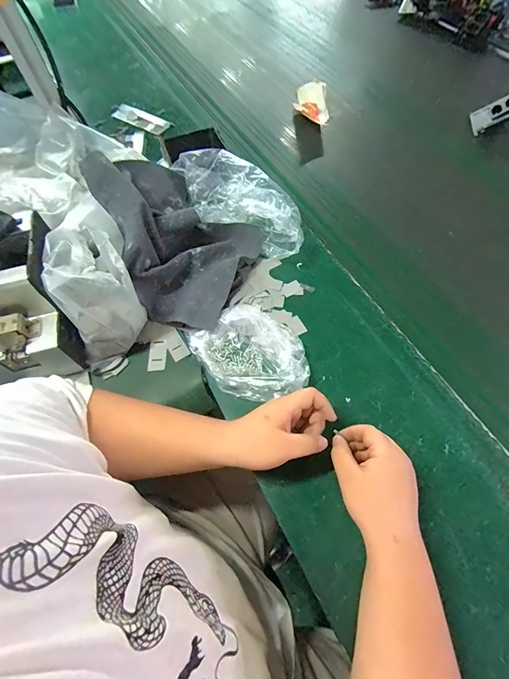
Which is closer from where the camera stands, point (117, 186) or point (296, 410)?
point (296, 410)

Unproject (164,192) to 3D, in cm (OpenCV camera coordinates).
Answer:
(-15.3, -25.2, 58.9)

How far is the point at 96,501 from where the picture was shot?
0.833ft

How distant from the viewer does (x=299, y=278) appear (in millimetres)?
573

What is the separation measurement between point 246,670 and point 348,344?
0.381 meters

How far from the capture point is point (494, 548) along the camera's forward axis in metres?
0.379

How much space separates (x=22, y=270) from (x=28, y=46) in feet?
1.261

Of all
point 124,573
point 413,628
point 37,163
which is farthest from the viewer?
point 37,163

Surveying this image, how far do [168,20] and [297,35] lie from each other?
47.3 centimetres

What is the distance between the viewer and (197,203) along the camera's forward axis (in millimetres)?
633

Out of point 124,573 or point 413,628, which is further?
point 413,628

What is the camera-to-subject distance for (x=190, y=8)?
1140 millimetres

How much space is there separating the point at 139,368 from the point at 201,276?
7.09 inches

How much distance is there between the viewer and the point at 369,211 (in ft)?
2.376

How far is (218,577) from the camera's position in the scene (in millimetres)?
333

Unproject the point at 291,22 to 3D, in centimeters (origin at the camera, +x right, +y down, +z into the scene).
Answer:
(12.0, -101.8, 110.2)

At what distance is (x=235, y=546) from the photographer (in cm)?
48.6

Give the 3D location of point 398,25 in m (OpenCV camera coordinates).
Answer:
(0.441, -0.965, 1.052)

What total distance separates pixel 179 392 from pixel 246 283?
211 mm

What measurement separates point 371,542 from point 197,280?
0.429 metres

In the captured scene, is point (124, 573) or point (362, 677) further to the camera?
point (362, 677)

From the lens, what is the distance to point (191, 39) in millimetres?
1068

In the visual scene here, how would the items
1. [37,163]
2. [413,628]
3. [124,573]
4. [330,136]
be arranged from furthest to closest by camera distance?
[330,136], [37,163], [413,628], [124,573]
